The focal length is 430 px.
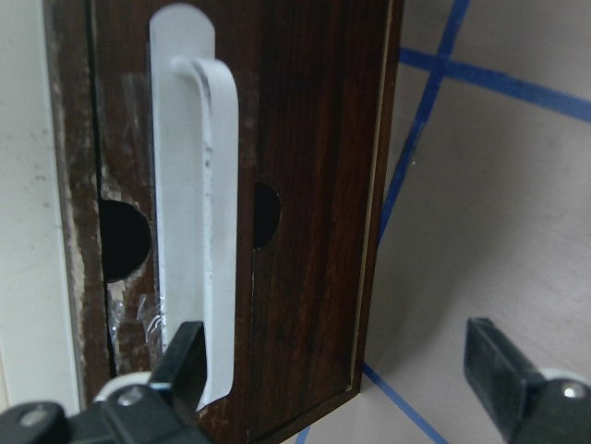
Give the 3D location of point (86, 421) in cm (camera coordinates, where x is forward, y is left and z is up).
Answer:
(9.6, 4.8, -4.5)

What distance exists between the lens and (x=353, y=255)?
12.05 inches

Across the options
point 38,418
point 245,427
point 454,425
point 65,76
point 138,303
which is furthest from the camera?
point 454,425

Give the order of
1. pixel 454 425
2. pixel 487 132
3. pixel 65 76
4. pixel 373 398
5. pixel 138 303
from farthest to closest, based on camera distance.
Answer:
pixel 373 398 → pixel 454 425 → pixel 487 132 → pixel 138 303 → pixel 65 76

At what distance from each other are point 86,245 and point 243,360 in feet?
0.393

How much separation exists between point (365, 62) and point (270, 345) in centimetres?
18.6

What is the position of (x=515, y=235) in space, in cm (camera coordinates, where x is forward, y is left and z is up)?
(24.8, -12.2, -0.9)

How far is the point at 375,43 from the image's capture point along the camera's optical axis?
10.56 inches

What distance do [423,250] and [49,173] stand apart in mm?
226

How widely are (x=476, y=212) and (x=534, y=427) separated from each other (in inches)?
7.47

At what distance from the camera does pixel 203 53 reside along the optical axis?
0.622 ft

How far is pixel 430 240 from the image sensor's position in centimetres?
29.1

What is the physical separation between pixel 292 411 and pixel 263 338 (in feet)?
0.243

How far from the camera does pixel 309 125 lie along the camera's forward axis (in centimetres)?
25.0

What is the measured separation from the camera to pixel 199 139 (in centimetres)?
19.1

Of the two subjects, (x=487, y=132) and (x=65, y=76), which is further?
(x=487, y=132)

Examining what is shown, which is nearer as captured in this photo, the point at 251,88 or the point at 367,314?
the point at 251,88

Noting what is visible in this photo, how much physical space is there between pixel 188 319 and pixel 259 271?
5.5cm

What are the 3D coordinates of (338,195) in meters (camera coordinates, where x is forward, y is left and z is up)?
(0.281, -0.023, 0.016)

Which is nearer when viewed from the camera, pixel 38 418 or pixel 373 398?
pixel 38 418

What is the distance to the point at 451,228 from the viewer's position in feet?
0.913

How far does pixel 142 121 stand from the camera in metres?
0.184

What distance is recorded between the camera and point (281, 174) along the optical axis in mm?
246
